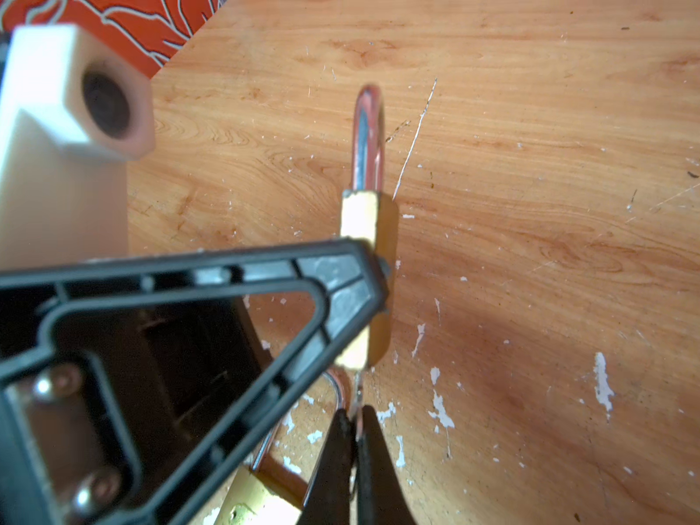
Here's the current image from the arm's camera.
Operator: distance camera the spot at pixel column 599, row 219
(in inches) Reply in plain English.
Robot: From the lens, the spot at pixel column 599, row 219 is about 8.0 in away.
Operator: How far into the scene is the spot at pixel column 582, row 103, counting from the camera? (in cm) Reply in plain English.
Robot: In this image, the depth of the spot at pixel column 582, row 103 is roughly 24.6 cm.
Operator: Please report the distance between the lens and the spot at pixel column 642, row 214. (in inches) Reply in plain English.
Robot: The spot at pixel column 642, row 214 lies at roughly 7.7 in from the camera.
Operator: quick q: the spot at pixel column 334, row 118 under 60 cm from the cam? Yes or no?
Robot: yes
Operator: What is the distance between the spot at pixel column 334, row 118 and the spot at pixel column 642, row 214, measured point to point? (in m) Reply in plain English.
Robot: A string stretched from the spot at pixel column 334, row 118 to the spot at pixel column 642, row 214 would measure 0.288 m.
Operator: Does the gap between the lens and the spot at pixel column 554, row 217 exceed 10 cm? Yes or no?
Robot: yes
